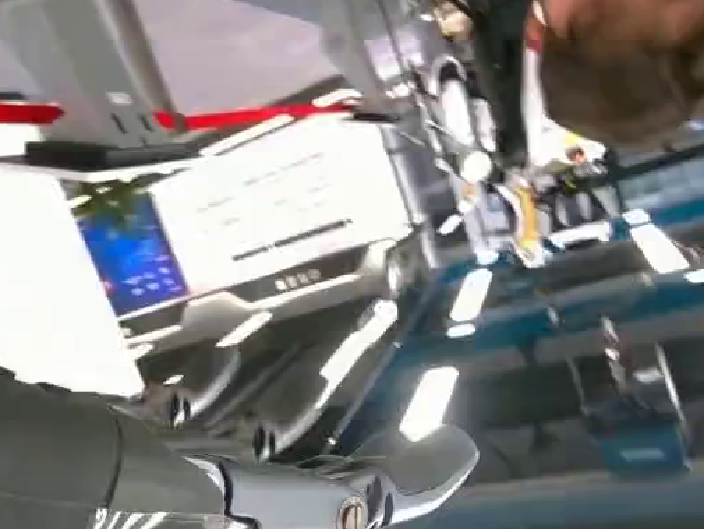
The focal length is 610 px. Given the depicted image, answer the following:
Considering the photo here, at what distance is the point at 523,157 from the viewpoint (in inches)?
75.72

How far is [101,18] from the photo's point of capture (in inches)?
54.45

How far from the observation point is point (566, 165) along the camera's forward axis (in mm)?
1926

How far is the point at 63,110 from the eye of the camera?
4.222 feet

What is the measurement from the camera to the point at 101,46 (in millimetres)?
1346

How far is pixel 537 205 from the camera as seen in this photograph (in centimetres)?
202.4

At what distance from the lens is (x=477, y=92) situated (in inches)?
76.42

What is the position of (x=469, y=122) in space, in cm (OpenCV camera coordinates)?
(35.0, -42.8, 187.3)

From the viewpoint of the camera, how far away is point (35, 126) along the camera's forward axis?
1238mm

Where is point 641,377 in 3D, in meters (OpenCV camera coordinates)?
(0.925, 0.364, 1.979)

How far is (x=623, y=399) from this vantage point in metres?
2.065
